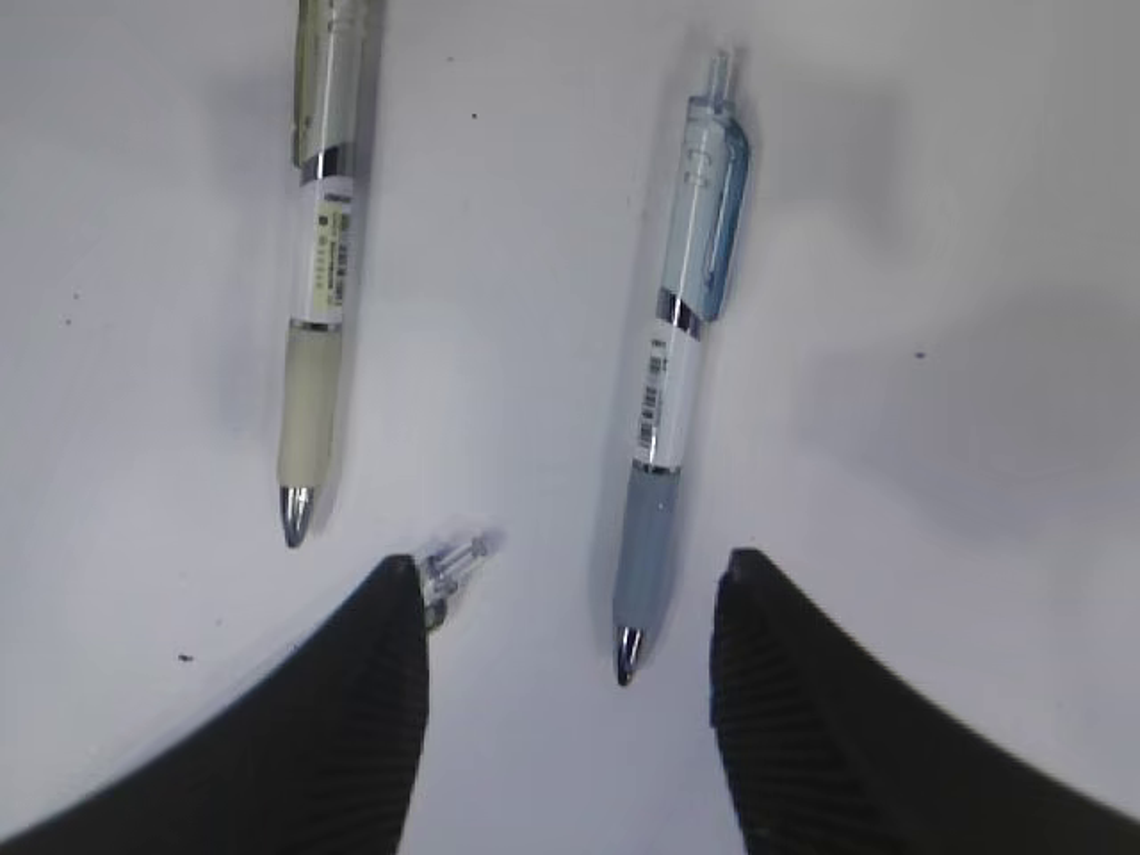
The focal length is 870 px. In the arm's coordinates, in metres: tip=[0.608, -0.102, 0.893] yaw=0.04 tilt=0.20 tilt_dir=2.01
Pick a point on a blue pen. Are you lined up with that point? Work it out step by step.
Blue pen: at (674, 366)
Going straight down, the gripper lands at: (587, 407)
Error right in the image ≈ 0.020 m
Error up in the image ≈ 0.011 m
Image right, in the arm's axes = (cos(yaw), sin(yaw)) = (cos(0.04), sin(0.04)) = (0.999, 0.040)
Image up, in the arm's axes = (-sin(yaw), cos(yaw)) = (-0.040, 0.999)
Move = error right * image right + error up * image up = 0.020 * (0.999, 0.040) + 0.011 * (-0.040, 0.999) = (0.020, 0.012) m
Target = tip + move = (0.608, -0.102) + (0.020, 0.012) = (0.628, -0.090) m
Distance to move = sqrt(0.020^2 + 0.012^2) = 0.023 m
Lined up (within 0.02 m)? 0.023 >= 0.02, so no
